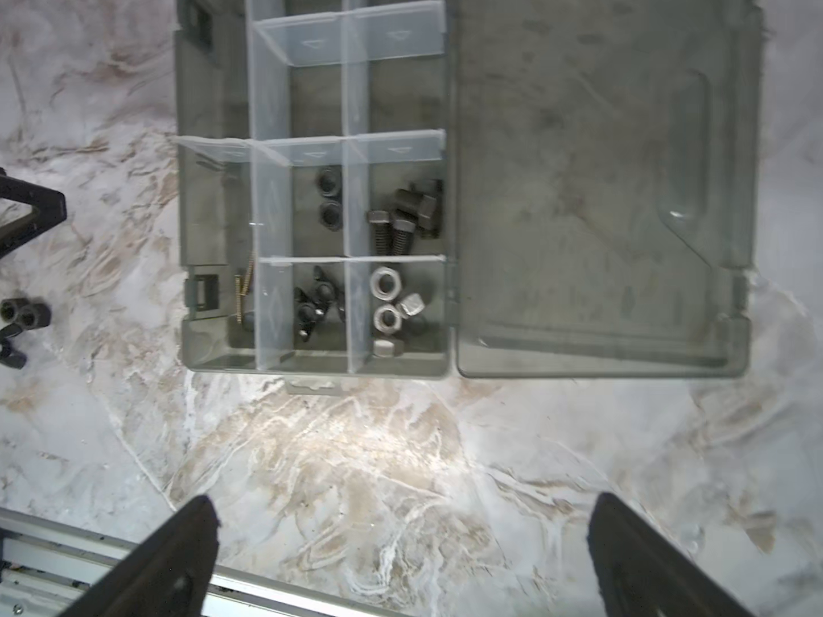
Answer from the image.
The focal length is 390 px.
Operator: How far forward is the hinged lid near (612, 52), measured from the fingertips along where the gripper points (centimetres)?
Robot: 25.7 centimeters
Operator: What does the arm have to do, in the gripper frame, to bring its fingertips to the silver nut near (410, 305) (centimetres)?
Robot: right by 0.7 centimeters, down by 4.3 centimeters, forward by 18.5 centimeters
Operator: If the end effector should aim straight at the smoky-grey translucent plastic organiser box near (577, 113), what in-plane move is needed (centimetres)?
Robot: right by 12.9 centimeters, up by 7.4 centimeters
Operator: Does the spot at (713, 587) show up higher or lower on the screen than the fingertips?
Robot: lower
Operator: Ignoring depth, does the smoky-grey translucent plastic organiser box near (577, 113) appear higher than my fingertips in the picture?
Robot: yes
